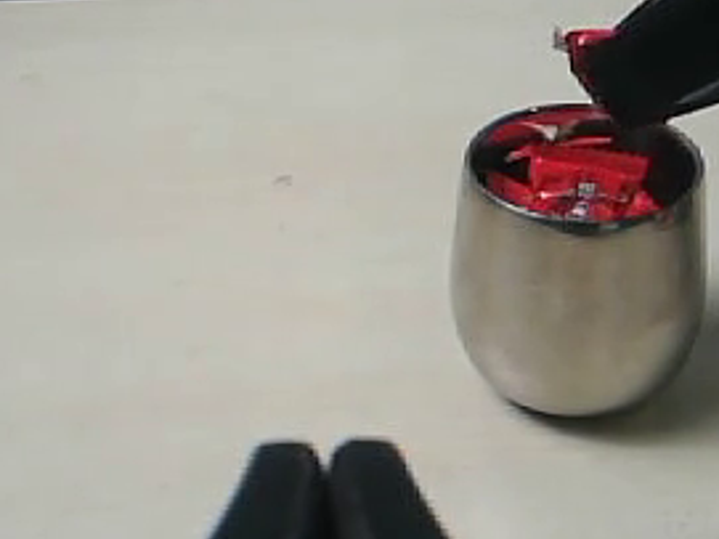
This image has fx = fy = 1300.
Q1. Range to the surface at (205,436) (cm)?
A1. Approximately 41.8 centimeters

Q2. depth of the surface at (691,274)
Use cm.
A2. Approximately 38.6 centimeters

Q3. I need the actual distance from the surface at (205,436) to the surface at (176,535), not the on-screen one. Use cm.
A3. Approximately 4.2 centimeters

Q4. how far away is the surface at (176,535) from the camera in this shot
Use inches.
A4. Approximately 15.1 inches

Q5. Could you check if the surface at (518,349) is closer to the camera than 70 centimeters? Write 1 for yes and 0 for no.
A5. 1

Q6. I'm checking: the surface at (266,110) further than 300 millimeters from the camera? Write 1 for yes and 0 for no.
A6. 1

